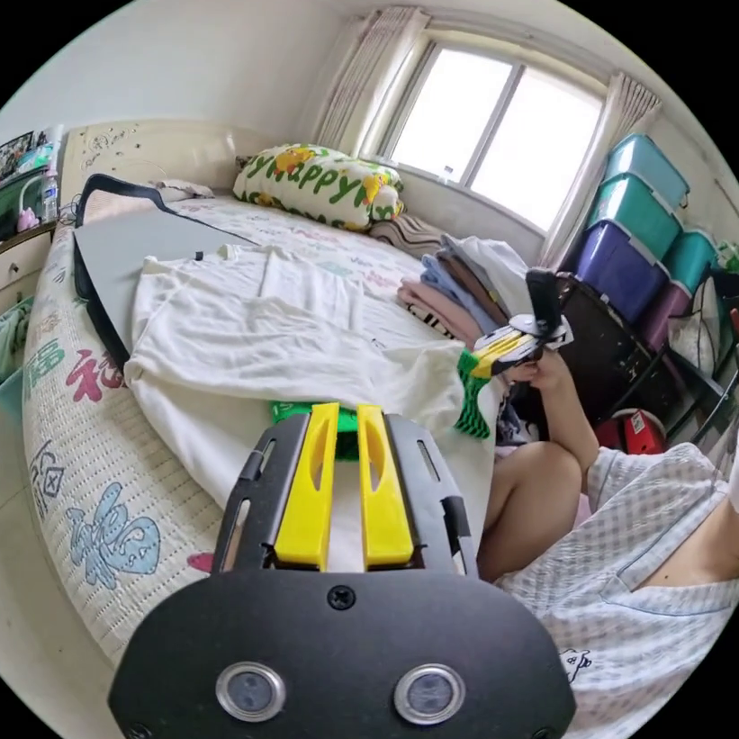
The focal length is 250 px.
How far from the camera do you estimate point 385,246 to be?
1426mm

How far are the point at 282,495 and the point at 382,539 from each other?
34 millimetres

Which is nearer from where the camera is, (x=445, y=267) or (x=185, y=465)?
(x=185, y=465)

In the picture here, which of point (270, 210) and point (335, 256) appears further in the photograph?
point (270, 210)

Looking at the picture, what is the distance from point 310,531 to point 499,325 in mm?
662

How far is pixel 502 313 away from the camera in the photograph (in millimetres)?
602

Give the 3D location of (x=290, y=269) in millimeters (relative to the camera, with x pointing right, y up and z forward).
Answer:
(-179, 236, 550)

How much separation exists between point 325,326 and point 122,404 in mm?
285

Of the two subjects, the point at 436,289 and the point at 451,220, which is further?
the point at 451,220

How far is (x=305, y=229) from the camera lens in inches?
42.04

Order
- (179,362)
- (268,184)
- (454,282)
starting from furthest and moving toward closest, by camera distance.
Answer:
(268,184)
(454,282)
(179,362)

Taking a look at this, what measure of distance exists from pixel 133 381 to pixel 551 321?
1.799 feet

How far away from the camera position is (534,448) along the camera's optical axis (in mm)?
464

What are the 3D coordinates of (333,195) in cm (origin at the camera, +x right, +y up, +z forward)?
(-19.0, 103.7, 131.0)

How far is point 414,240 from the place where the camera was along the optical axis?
147.0 centimetres

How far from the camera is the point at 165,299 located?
32.0 cm

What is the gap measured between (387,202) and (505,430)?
1417mm

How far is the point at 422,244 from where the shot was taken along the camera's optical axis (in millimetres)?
1457

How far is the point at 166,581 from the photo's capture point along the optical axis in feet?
0.316

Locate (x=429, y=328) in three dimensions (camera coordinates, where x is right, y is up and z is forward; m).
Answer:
(0.145, 0.101, 0.599)

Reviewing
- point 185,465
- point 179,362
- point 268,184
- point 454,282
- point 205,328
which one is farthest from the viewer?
point 268,184

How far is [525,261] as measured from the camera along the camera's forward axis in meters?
1.445

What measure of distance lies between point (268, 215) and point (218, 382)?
1318 millimetres
